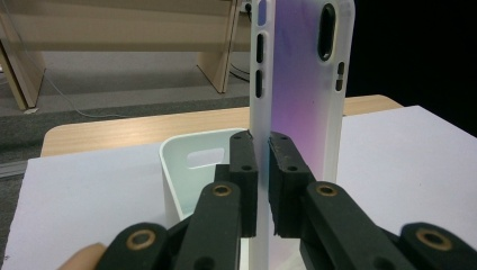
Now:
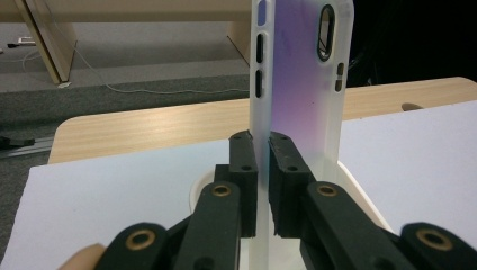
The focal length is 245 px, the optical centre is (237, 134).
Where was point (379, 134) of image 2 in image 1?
hidden
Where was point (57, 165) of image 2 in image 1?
[50, 159]
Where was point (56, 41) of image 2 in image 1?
[25, 68]
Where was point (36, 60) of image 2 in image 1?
[1, 86]
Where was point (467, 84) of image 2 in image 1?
[384, 100]
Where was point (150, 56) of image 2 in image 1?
[121, 83]
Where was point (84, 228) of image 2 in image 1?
[77, 199]
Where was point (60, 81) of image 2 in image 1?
[26, 107]
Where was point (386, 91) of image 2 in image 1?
hidden
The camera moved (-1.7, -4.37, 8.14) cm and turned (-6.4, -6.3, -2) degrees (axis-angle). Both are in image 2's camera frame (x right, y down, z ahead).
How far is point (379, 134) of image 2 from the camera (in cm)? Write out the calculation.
In image 1: hidden, so can't triangulate
Depth by eye ≈ 33.6 cm
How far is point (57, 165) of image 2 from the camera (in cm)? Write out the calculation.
In image 1: (50, 159)
Lens distortion: small
With the camera's turn undone = (50, 159) rotated by (6.4, 6.3, 2) degrees = (90, 125)
Disparity in y = 125 - 165 = -40 px
Pixels from centre = 125 - 134 = -9 px
Depth = (focal length · move down - pixels from centre · move ahead) / disparity = (245 · (-4.37) - (-9) · 8.14) / (-40) = (-1070.65 - (-73.26)) / (-40) = -997.39 / (-40) = 24.9 cm
